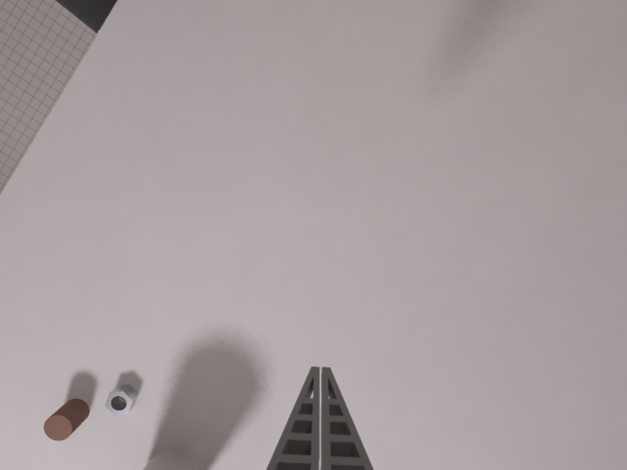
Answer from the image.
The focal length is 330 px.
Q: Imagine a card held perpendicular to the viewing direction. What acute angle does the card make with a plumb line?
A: ~83°
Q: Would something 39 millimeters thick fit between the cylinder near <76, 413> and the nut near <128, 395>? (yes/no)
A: no
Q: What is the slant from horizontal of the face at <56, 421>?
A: ~0°
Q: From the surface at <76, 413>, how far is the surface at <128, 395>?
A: ~41 millimeters
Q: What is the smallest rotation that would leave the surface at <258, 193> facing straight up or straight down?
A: ~0°
